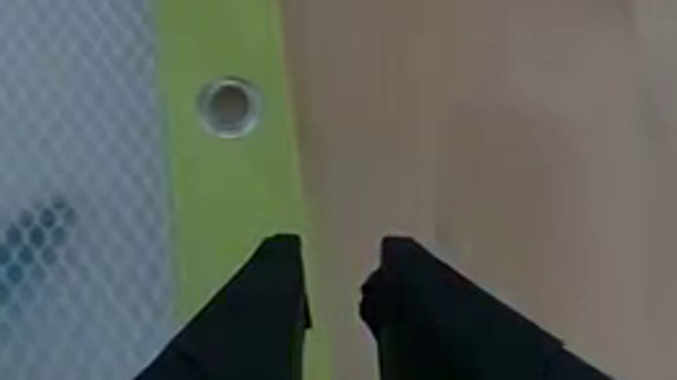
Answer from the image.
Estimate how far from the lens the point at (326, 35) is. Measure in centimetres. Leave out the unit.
18.7

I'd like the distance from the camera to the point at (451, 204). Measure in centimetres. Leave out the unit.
18.0

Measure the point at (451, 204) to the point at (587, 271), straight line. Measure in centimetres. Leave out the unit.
3.0

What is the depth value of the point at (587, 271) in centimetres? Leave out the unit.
18.0

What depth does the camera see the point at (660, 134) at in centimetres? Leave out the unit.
19.2

